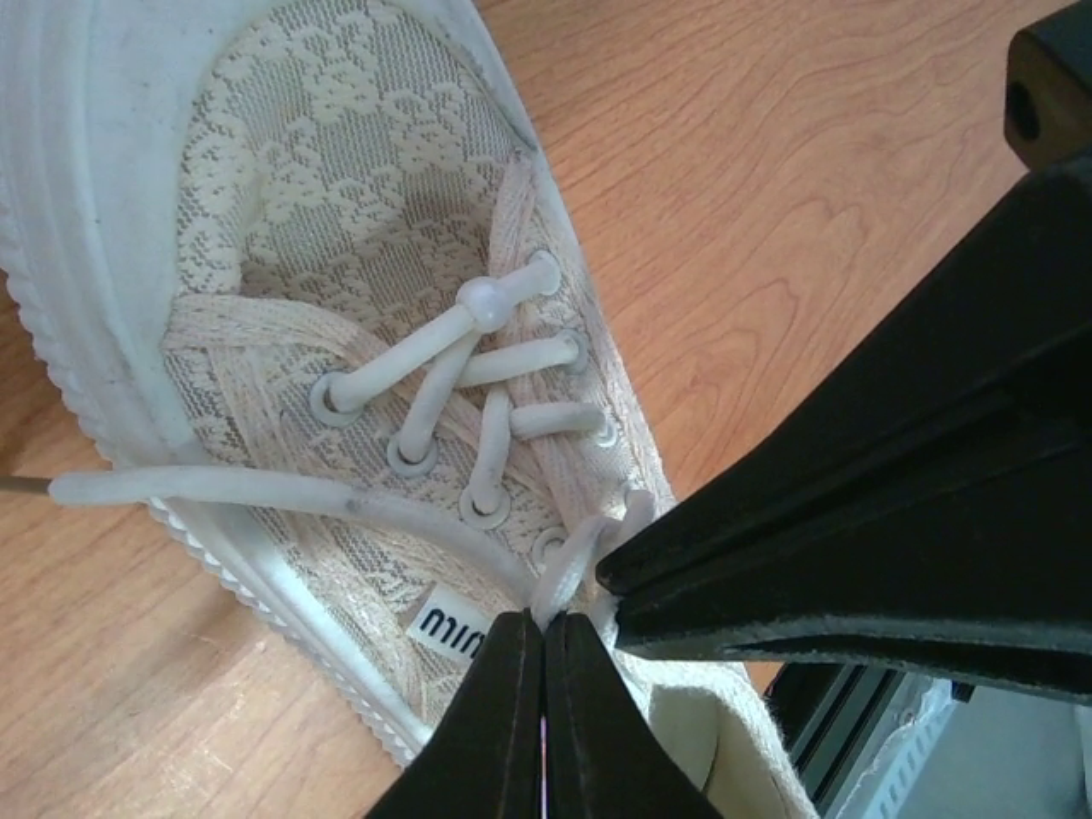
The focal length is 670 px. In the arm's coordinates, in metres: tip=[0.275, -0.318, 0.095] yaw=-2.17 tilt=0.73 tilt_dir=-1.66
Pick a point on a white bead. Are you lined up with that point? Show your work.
White bead: pixel (483, 297)
Going straight down, the gripper lands at: (449, 596)
Offset right in the picture ≈ 0.006 m
Offset up in the picture ≈ 0.052 m
Picture right, in the arm's axes = (cos(yaw), sin(yaw)) = (cos(-2.17), sin(-2.17)) = (-0.564, -0.826)
Picture up, in the arm's axes = (-sin(yaw), cos(yaw)) = (0.826, -0.564)
Move = offset right * picture right + offset up * picture up = 0.006 * (-0.564, -0.826) + 0.052 * (0.826, -0.564) = (0.040, -0.034) m
New position = tip + move = (0.275, -0.318) + (0.040, -0.034) = (0.315, -0.352) m
Length of the move = sqrt(0.040^2 + (-0.034)^2) = 0.052 m
Lined up (within 0.02 m)? 0.052 >= 0.02, so no
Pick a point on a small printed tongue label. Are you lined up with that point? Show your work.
Small printed tongue label: pixel (449, 623)
Going straight down, the gripper lands at: (449, 596)
Offset right in the picture ≈ 0.000 m
Offset up in the picture ≈ -0.005 m
Picture right, in the arm's axes = (cos(yaw), sin(yaw)) = (cos(-2.17), sin(-2.17)) = (-0.564, -0.826)
Picture up, in the arm's axes = (-sin(yaw), cos(yaw)) = (0.826, -0.564)
Move = offset right * picture right + offset up * picture up = 0.000 * (-0.564, -0.826) + (-0.005) * (0.826, -0.564) = (-0.004, 0.003) m
New position = tip + move = (0.275, -0.318) + (-0.004, 0.003) = (0.271, -0.315) m
Length of the move = sqrt((-0.004)^2 + 0.003^2) = 0.005 m
Lined up (within 0.02 m)? 0.005 < 0.02, so yes
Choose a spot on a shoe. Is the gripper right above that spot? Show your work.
Shoe: pixel (301, 285)
Going straight down, the gripper lands at: (449, 596)
Offset right in the picture ≈ -0.016 m
Offset up in the picture ≈ 0.054 m
Picture right, in the arm's axes = (cos(yaw), sin(yaw)) = (cos(-2.17), sin(-2.17)) = (-0.564, -0.826)
Picture up, in the arm's axes = (-sin(yaw), cos(yaw)) = (0.826, -0.564)
Move = offset right * picture right + offset up * picture up = -0.016 * (-0.564, -0.826) + 0.054 * (0.826, -0.564) = (0.054, -0.017) m
New position = tip + move = (0.275, -0.318) + (0.054, -0.017) = (0.329, -0.335) m
Length of the move = sqrt(0.054^2 + (-0.017)^2) = 0.057 m
Lined up (within 0.02 m)? 0.057 >= 0.02, so no
